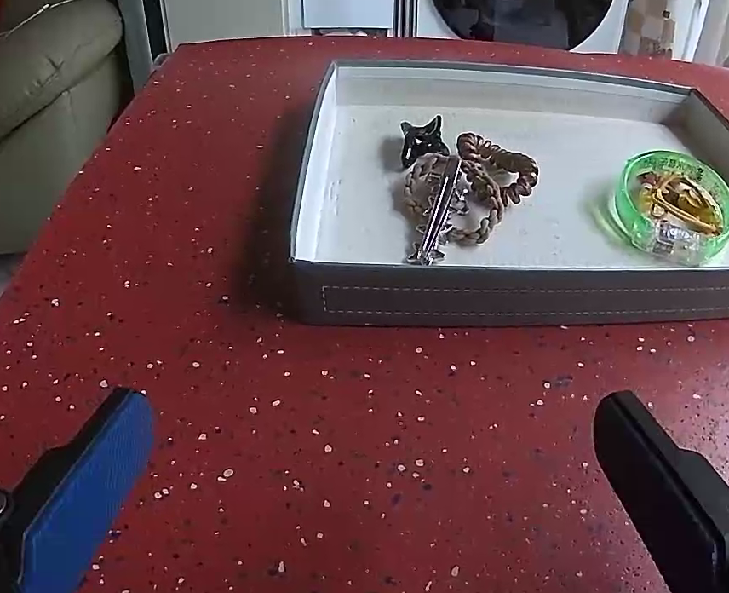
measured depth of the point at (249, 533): 16 cm
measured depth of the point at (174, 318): 23 cm
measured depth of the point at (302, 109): 37 cm
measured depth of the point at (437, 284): 20 cm
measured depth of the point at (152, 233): 27 cm
